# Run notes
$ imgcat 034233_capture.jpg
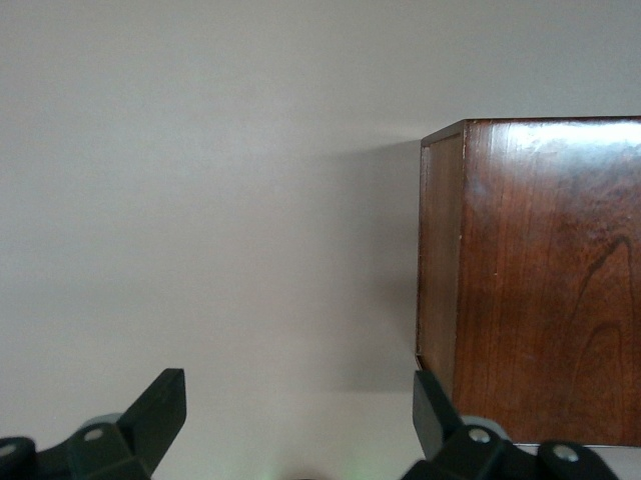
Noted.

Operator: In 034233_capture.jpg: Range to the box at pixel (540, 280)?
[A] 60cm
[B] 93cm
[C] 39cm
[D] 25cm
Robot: C
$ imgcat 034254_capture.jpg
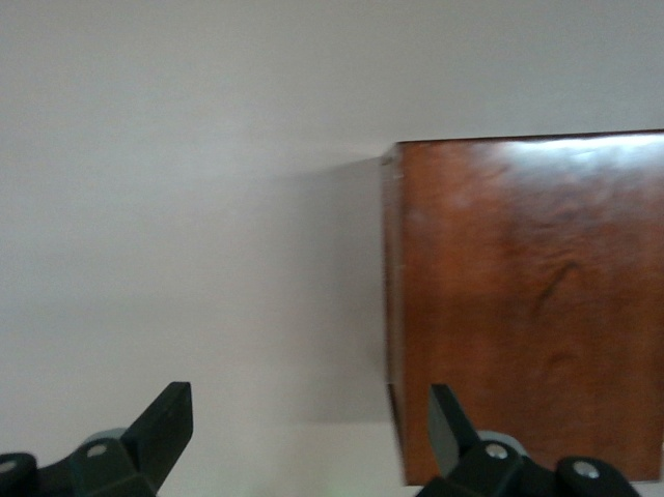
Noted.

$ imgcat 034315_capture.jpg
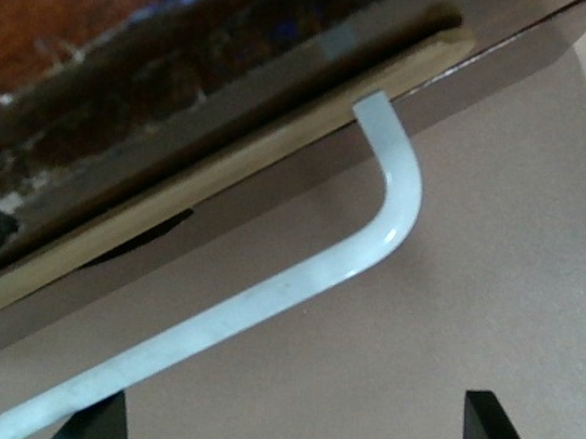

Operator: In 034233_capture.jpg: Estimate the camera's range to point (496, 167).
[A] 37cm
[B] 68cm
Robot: A
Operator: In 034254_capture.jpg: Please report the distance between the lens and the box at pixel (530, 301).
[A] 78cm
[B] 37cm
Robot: B
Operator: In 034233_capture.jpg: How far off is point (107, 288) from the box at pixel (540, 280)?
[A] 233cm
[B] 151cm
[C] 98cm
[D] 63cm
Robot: D
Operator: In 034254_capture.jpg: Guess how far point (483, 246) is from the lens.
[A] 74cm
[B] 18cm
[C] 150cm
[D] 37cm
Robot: D
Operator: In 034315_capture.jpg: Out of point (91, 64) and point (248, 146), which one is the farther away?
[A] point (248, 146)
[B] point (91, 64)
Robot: A
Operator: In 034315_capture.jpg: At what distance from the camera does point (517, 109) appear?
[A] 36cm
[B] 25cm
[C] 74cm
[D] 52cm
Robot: B
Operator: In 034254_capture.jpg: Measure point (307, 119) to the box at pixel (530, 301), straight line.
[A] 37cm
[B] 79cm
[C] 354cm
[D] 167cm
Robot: A
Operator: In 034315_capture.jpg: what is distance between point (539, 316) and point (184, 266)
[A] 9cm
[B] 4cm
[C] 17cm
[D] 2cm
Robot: C
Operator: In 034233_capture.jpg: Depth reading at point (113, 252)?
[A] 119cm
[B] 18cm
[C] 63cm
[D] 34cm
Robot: C
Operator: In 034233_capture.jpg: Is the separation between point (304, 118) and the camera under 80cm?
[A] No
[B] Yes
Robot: B
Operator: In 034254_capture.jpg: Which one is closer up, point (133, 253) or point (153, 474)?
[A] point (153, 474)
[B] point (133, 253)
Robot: A
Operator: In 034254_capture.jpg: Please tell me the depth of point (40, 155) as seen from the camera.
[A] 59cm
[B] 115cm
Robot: A
